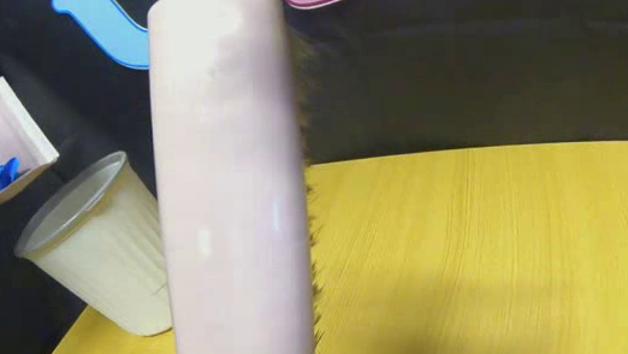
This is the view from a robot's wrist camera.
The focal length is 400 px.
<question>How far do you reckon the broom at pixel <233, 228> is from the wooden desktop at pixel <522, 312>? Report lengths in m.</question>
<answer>About 0.346m</answer>
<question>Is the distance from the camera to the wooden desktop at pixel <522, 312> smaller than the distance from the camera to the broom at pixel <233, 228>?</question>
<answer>Nope</answer>
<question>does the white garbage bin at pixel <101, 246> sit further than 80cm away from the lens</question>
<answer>Nope</answer>
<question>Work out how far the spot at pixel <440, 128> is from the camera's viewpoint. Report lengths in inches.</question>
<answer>About 22.6in</answer>
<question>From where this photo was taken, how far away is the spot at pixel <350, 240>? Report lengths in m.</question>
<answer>About 0.484m</answer>
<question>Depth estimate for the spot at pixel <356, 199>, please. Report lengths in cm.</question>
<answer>About 55.4cm</answer>
